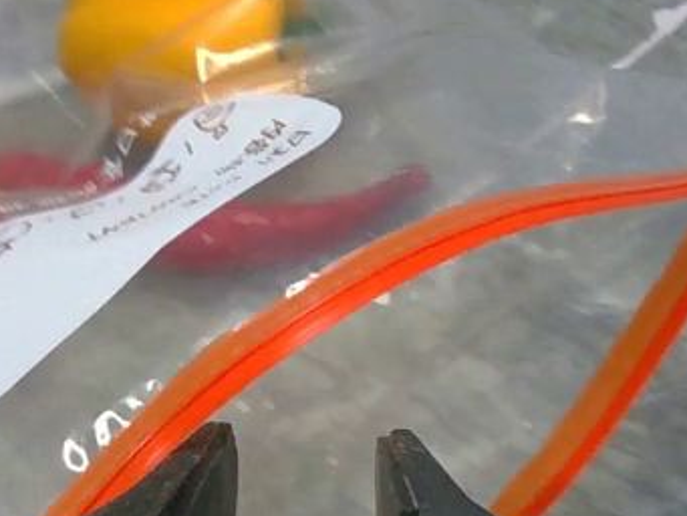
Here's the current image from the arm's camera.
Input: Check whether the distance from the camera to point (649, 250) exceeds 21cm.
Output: yep
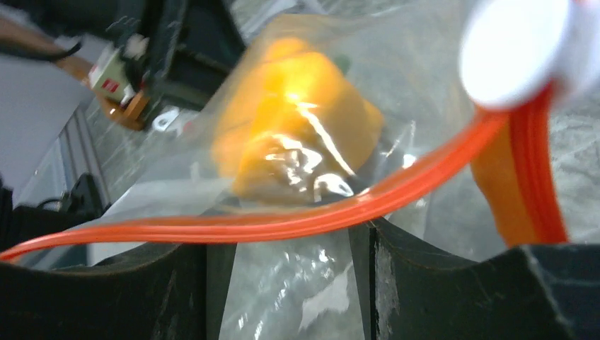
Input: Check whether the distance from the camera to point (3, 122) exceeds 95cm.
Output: nope
